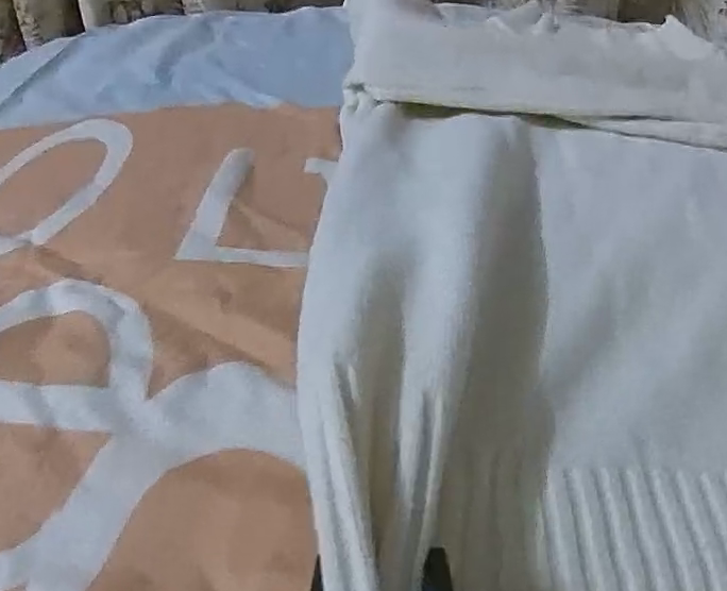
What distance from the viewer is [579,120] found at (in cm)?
34.0

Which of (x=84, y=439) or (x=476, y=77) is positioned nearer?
(x=84, y=439)

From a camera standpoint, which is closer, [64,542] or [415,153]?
[64,542]

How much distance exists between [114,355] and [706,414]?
0.205 m

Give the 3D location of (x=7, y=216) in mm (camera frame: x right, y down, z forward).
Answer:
(-196, -50, 325)

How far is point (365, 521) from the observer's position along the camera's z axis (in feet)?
0.388

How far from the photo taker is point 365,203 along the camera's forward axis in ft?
0.835

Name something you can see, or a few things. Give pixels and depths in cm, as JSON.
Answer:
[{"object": "cream ribbed-knit sweater", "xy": [724, 384], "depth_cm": 18.8}]

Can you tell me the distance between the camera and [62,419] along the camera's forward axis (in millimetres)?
207

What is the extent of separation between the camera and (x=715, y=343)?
204 millimetres

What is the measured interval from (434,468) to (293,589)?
0.184 ft

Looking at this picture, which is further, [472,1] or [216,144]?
[472,1]

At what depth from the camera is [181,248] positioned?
282 mm

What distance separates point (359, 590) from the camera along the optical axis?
4.02 inches

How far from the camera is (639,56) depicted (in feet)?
1.234

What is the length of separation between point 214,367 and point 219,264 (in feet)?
0.198

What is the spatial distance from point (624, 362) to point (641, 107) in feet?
0.690

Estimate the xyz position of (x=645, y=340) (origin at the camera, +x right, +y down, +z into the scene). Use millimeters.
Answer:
(94, 13, 205)
